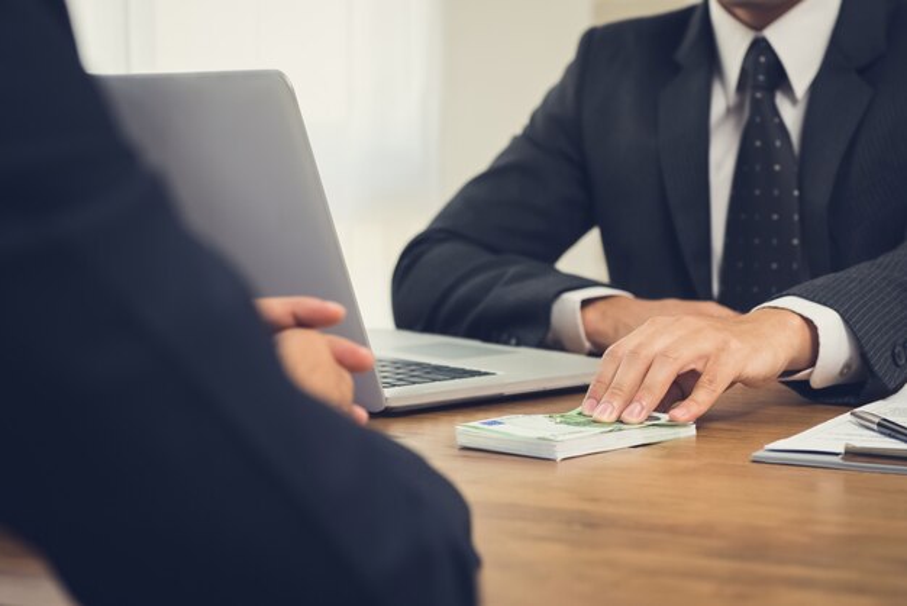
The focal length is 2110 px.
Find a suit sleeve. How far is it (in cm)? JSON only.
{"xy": [506, 234], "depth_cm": 247.8}
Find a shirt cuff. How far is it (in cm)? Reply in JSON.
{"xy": [830, 345], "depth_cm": 178.4}
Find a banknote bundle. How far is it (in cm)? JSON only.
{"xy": [564, 435], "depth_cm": 153.9}
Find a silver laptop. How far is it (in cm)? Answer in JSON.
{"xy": [294, 228], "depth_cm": 158.5}
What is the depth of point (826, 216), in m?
2.27
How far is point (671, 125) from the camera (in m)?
2.39
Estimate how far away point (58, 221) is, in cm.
97.2
